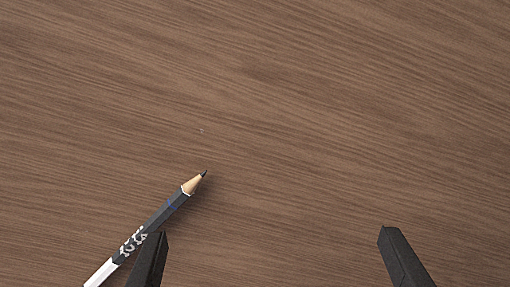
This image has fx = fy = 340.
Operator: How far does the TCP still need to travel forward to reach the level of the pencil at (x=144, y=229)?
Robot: That'd be 3.5 cm.
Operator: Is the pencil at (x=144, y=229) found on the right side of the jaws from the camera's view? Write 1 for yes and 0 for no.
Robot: 0
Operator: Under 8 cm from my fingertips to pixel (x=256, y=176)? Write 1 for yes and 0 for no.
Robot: 1
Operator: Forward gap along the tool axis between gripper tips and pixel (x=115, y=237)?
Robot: Approx. 4.2 cm.
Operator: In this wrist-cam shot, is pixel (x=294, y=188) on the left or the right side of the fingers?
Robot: It's right for pixel (x=294, y=188).
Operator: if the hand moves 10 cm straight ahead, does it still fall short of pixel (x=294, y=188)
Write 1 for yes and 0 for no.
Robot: 0
